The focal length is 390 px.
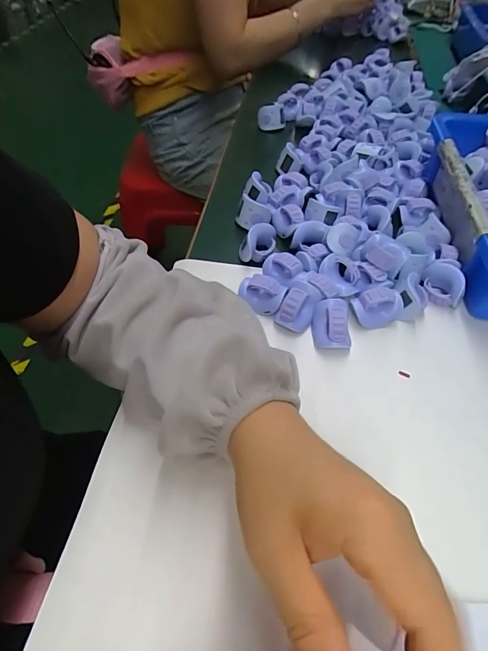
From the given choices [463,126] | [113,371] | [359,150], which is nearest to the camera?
[113,371]

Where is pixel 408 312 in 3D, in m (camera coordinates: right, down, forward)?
(0.142, -0.011, 0.338)

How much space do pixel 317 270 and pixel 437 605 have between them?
26.2cm

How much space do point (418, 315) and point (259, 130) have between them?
1.237 feet

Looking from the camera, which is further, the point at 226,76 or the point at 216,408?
the point at 226,76

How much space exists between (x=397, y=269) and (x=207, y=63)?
25.27 inches

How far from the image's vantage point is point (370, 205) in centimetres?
42.3

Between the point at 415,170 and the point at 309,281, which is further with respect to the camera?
the point at 415,170

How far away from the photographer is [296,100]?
574mm

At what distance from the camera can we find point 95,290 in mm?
270

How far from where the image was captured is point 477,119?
41.2cm

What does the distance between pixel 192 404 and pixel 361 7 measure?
2.789 feet

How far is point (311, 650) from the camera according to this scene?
0.143 m

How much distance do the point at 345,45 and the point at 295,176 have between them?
60.0 centimetres

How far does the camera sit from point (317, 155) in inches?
18.76

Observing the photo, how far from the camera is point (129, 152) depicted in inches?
37.81

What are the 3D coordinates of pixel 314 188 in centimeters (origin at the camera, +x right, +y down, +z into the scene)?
(8.0, -15.6, 44.5)

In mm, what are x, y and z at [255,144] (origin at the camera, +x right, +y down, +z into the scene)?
(17, -275, 594)

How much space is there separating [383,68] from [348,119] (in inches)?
7.46

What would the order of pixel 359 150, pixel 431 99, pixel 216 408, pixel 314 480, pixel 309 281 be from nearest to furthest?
1. pixel 314 480
2. pixel 216 408
3. pixel 309 281
4. pixel 359 150
5. pixel 431 99

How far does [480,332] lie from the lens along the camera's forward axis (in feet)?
1.119

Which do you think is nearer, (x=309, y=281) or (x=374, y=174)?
(x=309, y=281)

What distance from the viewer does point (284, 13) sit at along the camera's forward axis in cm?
67.6
